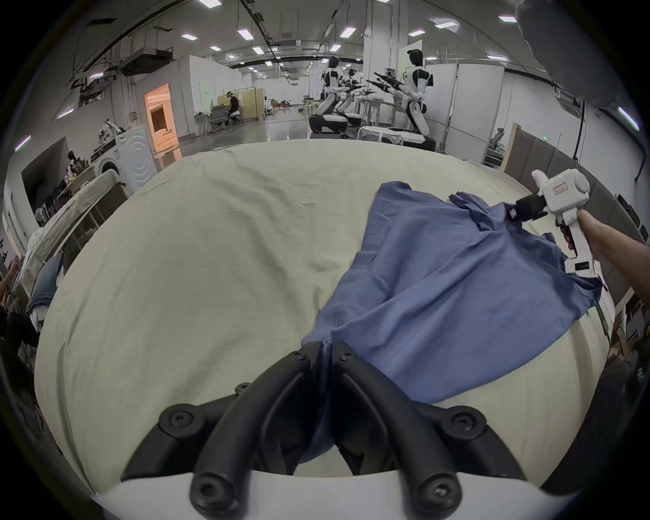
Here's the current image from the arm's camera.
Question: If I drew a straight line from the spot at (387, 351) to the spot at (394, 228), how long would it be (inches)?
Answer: 6.6

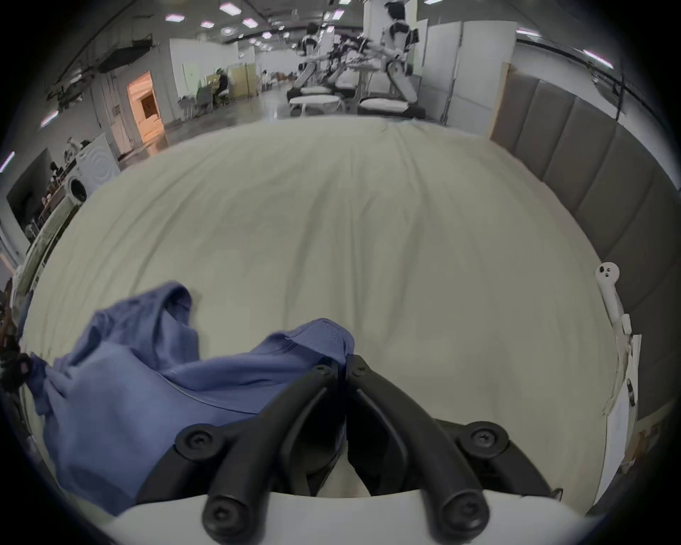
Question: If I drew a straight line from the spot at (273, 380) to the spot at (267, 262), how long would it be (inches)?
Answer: 4.1

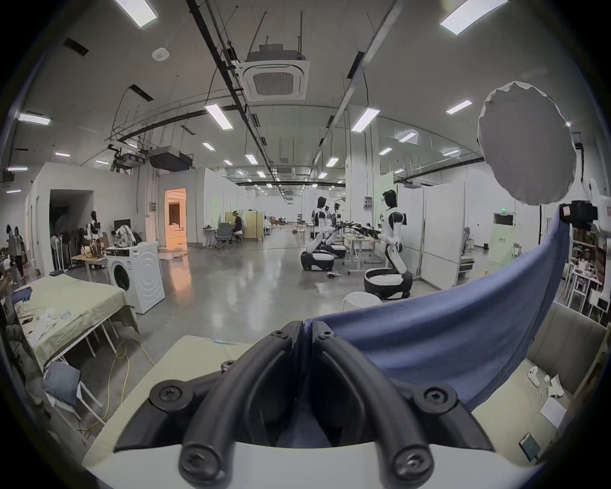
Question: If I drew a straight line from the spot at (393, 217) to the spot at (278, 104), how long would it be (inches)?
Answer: 231.9

